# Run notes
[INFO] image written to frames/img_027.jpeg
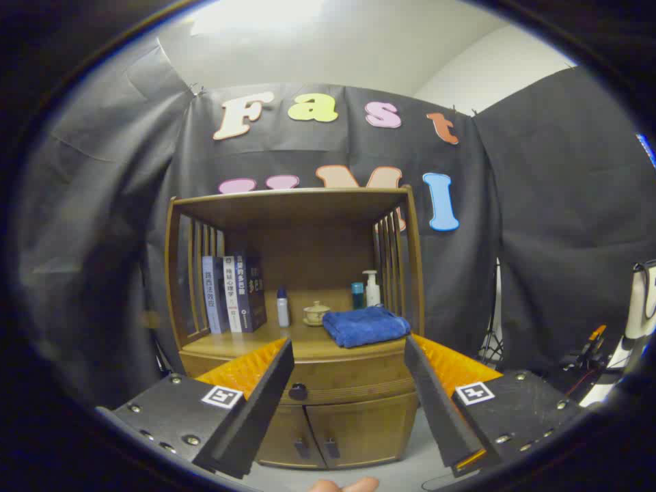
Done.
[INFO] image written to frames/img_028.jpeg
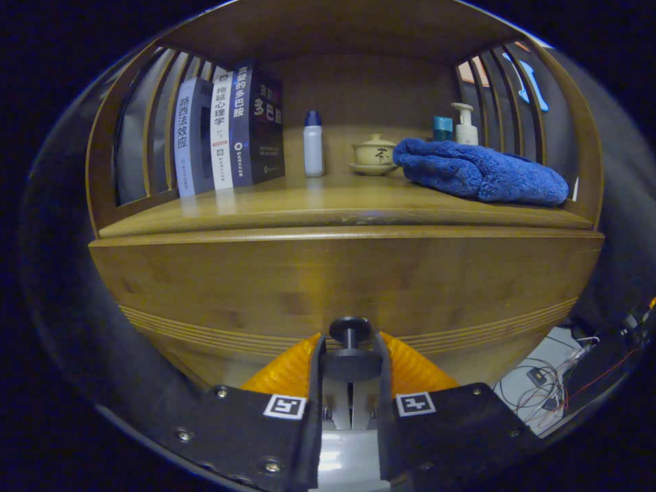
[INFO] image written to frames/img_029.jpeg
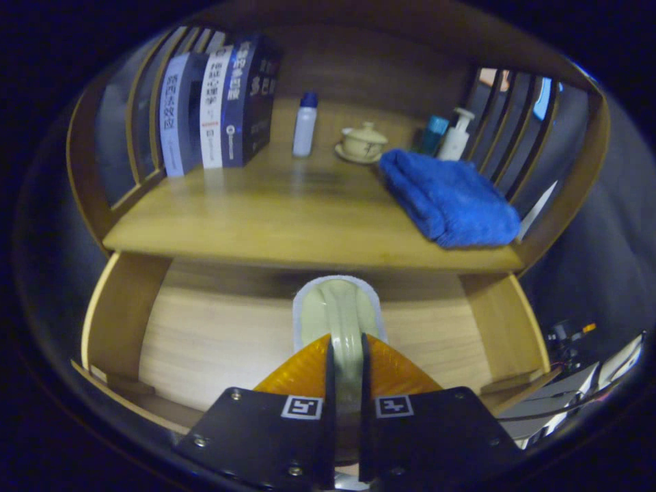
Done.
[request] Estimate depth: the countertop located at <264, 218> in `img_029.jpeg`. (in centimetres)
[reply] Looks like 22.1 cm.
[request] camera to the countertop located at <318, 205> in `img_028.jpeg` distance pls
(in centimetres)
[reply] The countertop located at <318, 205> in `img_028.jpeg` sits about 13.6 cm away.
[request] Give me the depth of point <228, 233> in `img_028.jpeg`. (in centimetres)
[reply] I'd say 12.7 cm.
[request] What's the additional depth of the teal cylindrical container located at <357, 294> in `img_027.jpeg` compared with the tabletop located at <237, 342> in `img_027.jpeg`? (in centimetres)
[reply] Roughly 19.8 cm farther from the camera.
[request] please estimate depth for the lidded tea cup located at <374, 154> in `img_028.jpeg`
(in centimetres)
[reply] Estimated at 31.4 cm.
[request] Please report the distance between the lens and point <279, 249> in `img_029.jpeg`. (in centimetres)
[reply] I'd say 19.0 cm.
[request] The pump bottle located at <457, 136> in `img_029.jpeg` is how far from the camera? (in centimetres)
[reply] Somewhere near 32.1 cm.
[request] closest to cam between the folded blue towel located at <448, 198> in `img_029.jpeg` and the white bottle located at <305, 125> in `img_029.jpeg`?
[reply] The folded blue towel is closest.
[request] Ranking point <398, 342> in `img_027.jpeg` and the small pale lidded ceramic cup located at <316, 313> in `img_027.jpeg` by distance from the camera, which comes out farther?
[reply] It's the small pale lidded ceramic cup located at <316, 313> in `img_027.jpeg`.
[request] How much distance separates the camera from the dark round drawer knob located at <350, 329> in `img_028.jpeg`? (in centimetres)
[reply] It's about 12.8 cm away.
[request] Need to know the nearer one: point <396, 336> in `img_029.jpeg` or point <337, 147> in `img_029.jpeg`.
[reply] Point <396, 336> in `img_029.jpeg` is in front.
